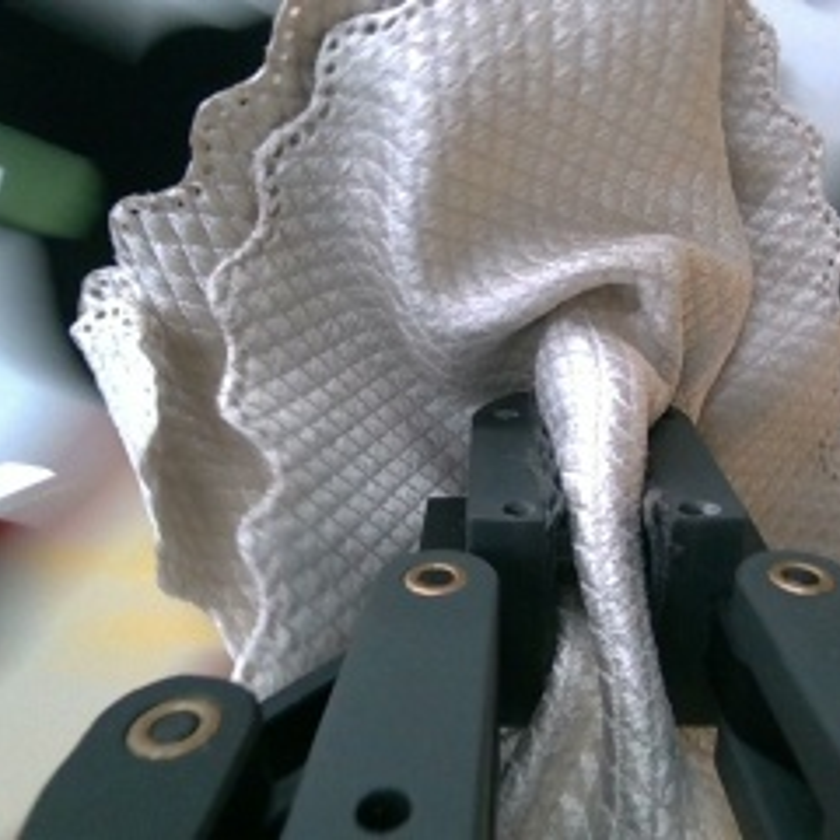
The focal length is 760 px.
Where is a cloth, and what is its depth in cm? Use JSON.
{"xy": [470, 229], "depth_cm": 9.2}
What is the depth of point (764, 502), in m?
0.12
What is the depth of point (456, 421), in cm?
10.4
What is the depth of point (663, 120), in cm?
9.4
